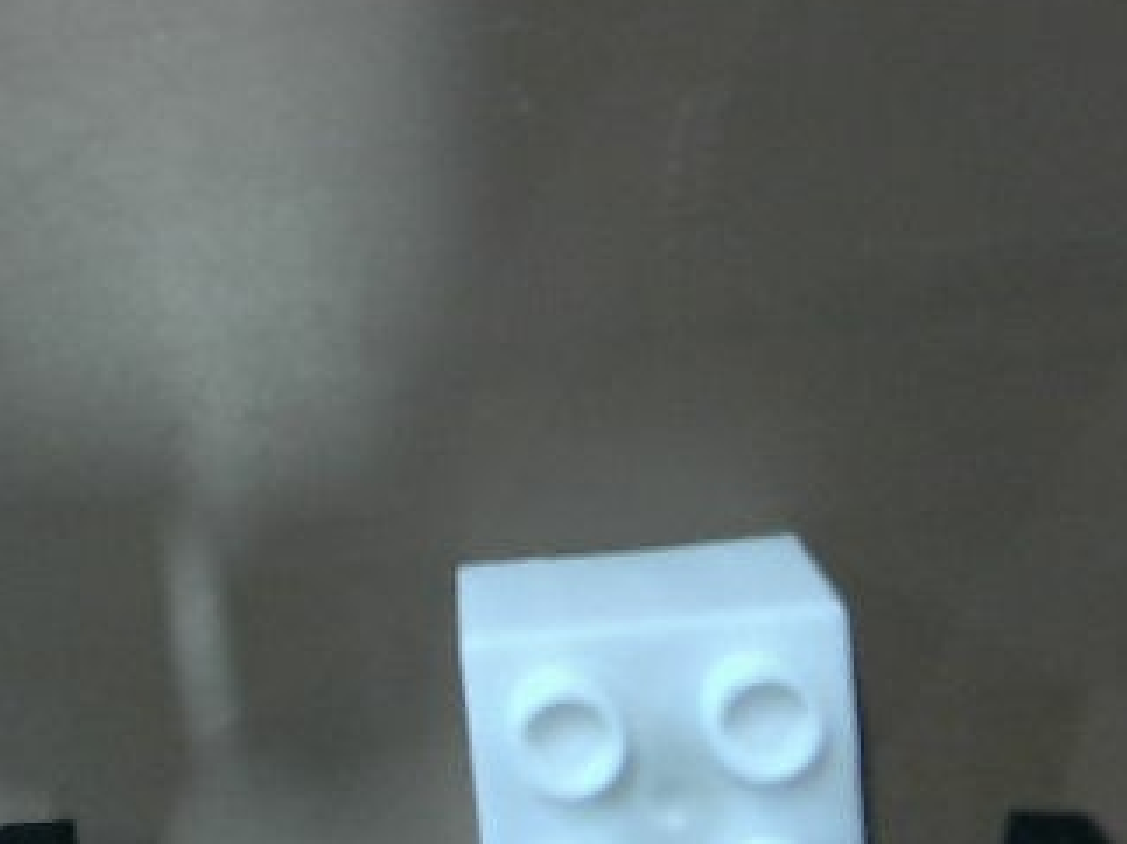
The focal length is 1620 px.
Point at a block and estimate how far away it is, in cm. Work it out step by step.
Pixel: (663, 712)
Endpoints: (474, 780), (858, 748)
Apparent span = √((858 − 474)² + (780 − 748)²) = 385 px
Real span ≈ 3.3 cm
Distance = focal length × real span ÷ apparent span = 1620 × 3.3 ÷ 385 = 13.9 cm
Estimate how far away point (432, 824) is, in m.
0.158
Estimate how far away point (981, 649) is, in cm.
15.5
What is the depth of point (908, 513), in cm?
15.4
